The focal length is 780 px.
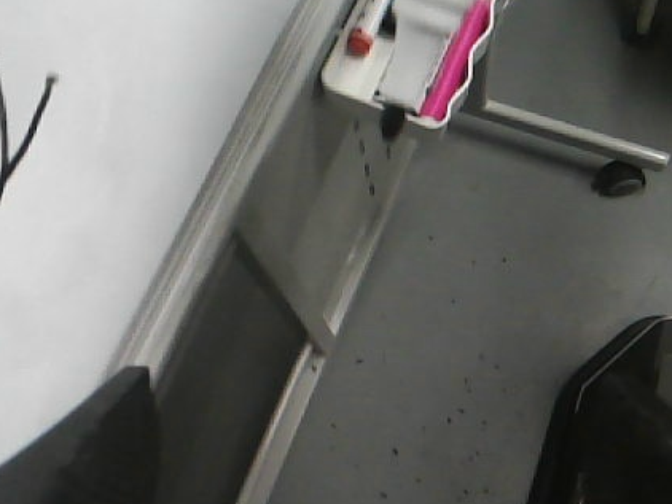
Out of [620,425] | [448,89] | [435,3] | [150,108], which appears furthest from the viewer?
[448,89]

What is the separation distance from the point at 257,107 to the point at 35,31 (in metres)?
0.089

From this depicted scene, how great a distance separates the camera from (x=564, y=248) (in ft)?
3.736

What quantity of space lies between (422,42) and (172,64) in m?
0.180

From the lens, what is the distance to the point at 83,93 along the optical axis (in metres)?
0.270

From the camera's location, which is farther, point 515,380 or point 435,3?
point 515,380

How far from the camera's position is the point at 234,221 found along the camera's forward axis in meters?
0.311

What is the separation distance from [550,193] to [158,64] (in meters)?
0.963

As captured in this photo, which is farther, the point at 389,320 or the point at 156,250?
the point at 389,320

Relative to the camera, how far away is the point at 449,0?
0.126m

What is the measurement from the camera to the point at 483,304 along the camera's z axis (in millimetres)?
1127

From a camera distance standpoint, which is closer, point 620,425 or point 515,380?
point 620,425

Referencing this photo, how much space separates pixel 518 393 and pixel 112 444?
1037 mm

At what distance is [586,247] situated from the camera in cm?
113.5

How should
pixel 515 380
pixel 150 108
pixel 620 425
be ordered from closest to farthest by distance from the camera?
pixel 620 425 < pixel 150 108 < pixel 515 380

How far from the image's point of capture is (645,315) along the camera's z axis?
1.094 m

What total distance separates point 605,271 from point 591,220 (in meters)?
0.080

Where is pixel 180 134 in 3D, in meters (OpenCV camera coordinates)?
(-0.058, -0.044, 0.297)

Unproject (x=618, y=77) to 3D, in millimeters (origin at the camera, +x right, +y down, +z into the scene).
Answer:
(447, -276, 1210)

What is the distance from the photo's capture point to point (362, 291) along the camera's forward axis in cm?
116.1

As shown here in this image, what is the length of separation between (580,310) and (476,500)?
0.296 m

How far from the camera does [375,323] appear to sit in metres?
1.141

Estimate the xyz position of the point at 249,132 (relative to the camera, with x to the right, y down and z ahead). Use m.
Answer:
(-0.035, -0.048, 0.314)
